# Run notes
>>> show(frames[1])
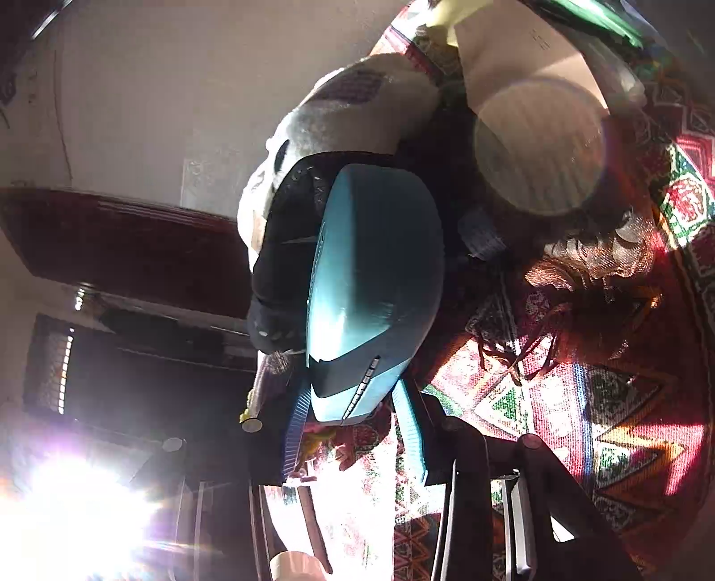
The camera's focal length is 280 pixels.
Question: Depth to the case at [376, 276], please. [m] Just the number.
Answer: 0.066

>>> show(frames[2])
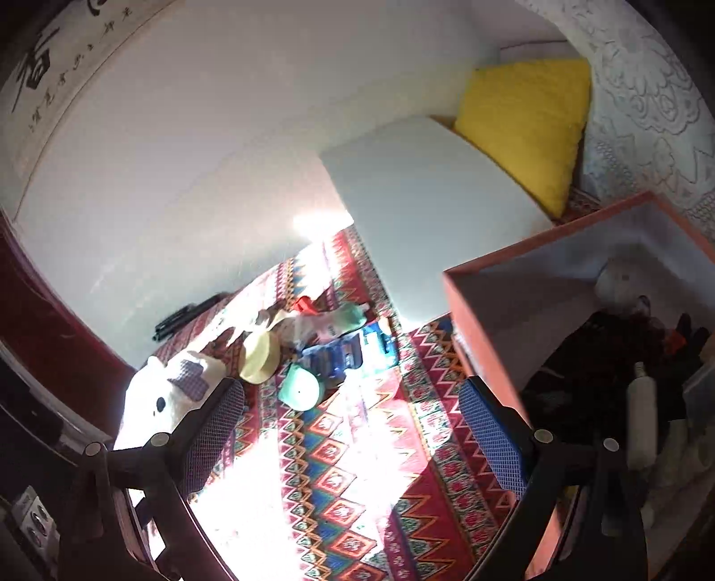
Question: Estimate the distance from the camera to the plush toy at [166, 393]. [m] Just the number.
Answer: 0.360

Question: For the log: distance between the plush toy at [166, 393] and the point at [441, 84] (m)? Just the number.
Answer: 0.927

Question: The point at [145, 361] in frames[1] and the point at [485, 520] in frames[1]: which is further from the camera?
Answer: point at [145, 361] in frames[1]

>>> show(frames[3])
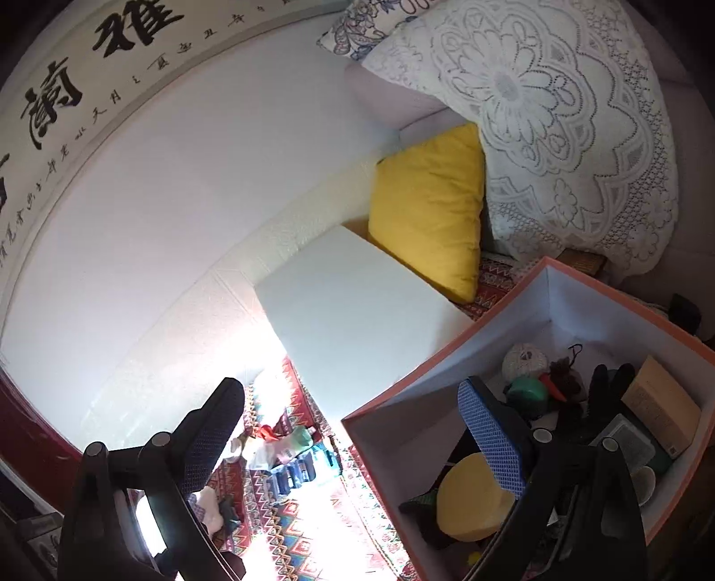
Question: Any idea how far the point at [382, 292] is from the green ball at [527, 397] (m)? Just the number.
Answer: 0.349

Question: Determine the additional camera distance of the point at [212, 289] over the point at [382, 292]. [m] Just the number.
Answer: 0.132

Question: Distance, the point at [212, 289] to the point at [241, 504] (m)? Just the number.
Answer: 0.541

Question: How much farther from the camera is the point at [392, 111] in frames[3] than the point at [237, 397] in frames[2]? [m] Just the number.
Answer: 0.474

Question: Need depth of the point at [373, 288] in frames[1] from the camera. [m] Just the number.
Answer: 0.067

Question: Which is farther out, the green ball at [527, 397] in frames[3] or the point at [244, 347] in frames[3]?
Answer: point at [244, 347] in frames[3]

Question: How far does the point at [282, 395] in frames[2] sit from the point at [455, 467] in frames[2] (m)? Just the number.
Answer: 0.236

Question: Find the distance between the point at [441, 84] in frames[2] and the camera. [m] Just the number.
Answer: 0.526

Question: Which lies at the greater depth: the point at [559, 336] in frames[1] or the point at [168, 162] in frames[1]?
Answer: point at [168, 162] in frames[1]

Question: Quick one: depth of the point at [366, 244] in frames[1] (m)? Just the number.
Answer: 0.066

